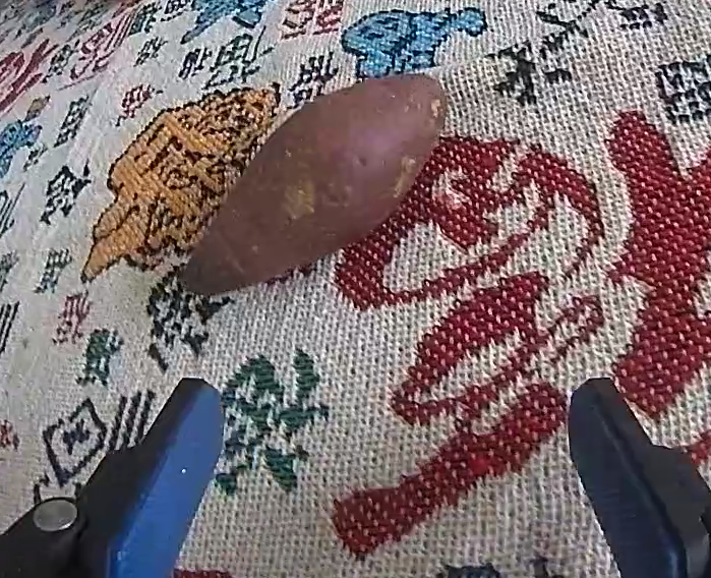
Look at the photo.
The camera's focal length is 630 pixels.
Question: Can you tell how far the spot at (499, 242) is from the camera?
Answer: ~16.2 cm.

Question: Is a patterned tablecloth in the frame?
Answer: Yes.

Question: Give the depth of the spot at (570, 514) relative to the camera.
Answer: ~12.0 cm.

